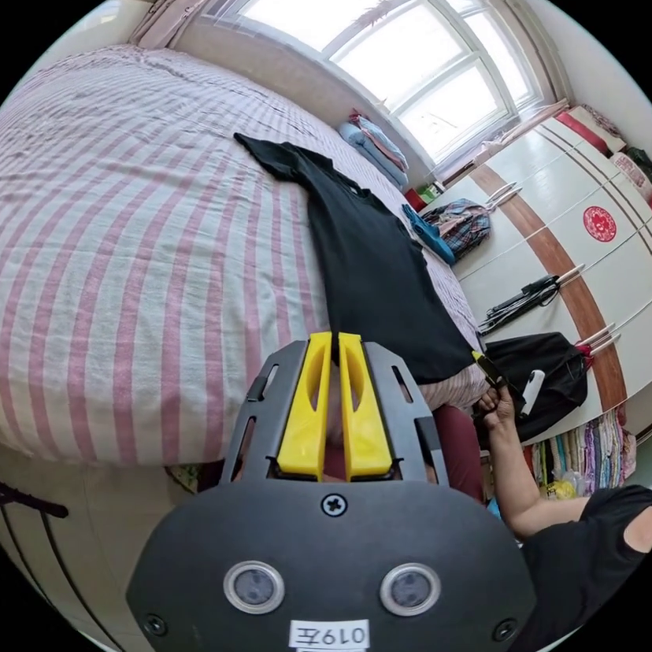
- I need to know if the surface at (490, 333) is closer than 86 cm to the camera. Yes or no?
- No
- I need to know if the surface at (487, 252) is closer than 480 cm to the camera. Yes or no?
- Yes
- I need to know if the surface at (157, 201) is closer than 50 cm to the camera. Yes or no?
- Yes
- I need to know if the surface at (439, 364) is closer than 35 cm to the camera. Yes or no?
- No
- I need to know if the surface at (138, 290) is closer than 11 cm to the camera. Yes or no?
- No
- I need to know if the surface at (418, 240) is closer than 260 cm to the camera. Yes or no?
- Yes
